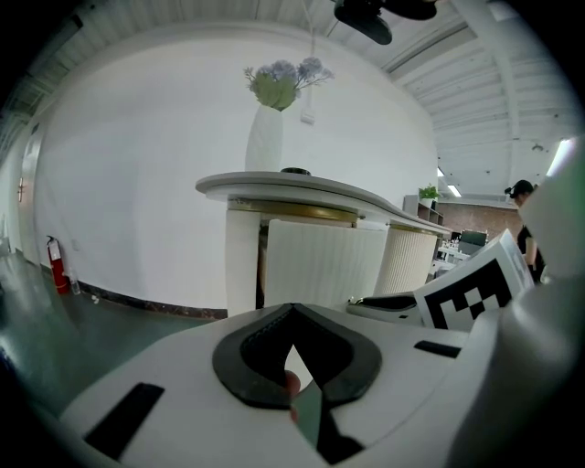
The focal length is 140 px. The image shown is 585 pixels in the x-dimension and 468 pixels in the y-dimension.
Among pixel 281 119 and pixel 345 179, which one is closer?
pixel 281 119

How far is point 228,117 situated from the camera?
57.6cm

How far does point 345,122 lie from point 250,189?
103.4 centimetres

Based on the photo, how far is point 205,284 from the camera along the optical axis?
2.288 ft

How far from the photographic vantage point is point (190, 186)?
59.5 centimetres

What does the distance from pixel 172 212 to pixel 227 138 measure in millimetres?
485

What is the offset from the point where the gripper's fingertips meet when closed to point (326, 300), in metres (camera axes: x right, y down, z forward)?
(0.037, 0.031, 0.059)

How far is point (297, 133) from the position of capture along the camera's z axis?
702 millimetres

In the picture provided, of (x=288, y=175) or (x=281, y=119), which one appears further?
(x=281, y=119)

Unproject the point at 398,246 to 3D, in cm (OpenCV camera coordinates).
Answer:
(55.5, 5.6, 62.3)

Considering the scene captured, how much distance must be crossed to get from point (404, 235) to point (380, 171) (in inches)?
24.01

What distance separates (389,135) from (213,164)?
1.375 m

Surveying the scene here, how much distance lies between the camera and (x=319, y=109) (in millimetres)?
702

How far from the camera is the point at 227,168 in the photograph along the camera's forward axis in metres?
0.635

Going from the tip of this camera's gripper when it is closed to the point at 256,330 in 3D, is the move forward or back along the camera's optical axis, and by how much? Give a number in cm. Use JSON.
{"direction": "back", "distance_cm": 4.3}

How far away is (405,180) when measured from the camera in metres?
1.018

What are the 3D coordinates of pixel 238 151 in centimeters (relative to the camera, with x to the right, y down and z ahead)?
(-28.4, -44.4, 63.3)

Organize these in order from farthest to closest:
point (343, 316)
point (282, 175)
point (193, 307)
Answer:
point (193, 307), point (282, 175), point (343, 316)

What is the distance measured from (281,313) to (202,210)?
734mm

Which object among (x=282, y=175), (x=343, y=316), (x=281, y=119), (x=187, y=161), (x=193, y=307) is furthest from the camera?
(x=193, y=307)

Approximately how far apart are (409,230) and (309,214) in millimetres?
641

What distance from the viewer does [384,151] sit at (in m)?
0.897

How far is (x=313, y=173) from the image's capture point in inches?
30.45

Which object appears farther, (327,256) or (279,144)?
(279,144)

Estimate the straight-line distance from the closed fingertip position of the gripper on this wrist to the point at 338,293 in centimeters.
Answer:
8.9

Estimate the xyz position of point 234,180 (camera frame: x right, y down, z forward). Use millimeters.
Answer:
(-75, -72, 166)

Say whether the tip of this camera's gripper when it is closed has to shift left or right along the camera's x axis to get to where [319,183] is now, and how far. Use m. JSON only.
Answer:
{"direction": "right", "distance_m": 0.024}
